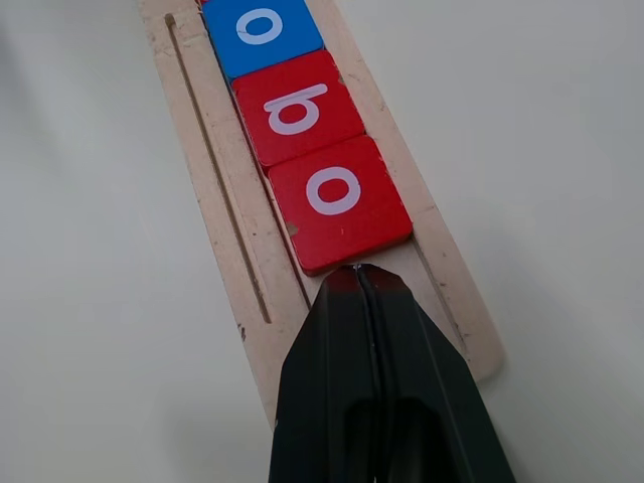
Prompt: Between the tray at column 219, row 235 and the point at column 146, row 35, how much farther out is the latter? (in mm) Just the number.
Response: 28

Prompt: Between the point at column 352, row 377 and the point at column 515, row 392, how much farther out is the latter? (in mm) Just the number.
Response: 37

Prompt: Between the point at column 490, row 327 and the point at column 146, row 41, how much farther out is the latter? (in mm) Just the number.
Response: 37

Prompt: At what distance from the camera does the point at column 364, row 217 appear? (in mm) Just the number.
Response: 103

Prompt: what is distance between the point at column 515, row 392 and the tray at column 219, row 235
(in mm) Just the number.
Response: 86

Prompt: Checking: how far is the point at column 334, row 231 from my camera right now? (in mm) Just the number.
Response: 102

Prompt: I'm wondering how far the point at column 334, row 231 is from the point at column 146, row 35. (in mm) Just the number.
Response: 99

